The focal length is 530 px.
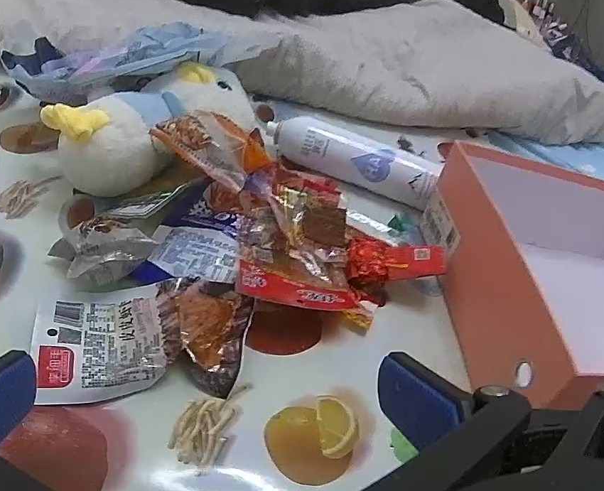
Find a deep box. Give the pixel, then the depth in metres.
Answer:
(502, 327), 0.423 metres

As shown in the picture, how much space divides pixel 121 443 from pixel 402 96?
2.049ft

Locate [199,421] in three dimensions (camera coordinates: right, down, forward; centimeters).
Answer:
(-7.0, 12.5, 35.8)

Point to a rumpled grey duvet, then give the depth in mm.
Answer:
(388, 65), 810 mm

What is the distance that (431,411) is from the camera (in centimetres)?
11.4

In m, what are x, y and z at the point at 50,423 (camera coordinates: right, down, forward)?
(-0.167, 0.123, 0.318)

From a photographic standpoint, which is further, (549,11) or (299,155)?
(549,11)

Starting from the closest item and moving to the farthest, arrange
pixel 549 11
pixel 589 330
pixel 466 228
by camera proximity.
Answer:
pixel 466 228
pixel 589 330
pixel 549 11

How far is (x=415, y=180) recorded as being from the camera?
608 mm

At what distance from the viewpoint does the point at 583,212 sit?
629 mm

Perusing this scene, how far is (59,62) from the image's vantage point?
0.532 meters

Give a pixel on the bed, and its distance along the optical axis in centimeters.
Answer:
(423,86), 78.0 centimeters

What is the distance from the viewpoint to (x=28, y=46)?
1.665 ft

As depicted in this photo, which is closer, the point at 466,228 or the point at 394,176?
the point at 466,228

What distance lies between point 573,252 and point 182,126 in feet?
1.789

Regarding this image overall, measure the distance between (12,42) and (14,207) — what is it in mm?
202

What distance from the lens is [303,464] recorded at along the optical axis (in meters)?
0.355

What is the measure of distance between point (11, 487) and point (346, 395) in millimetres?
372

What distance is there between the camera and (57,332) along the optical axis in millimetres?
361

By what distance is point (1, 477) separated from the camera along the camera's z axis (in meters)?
0.061
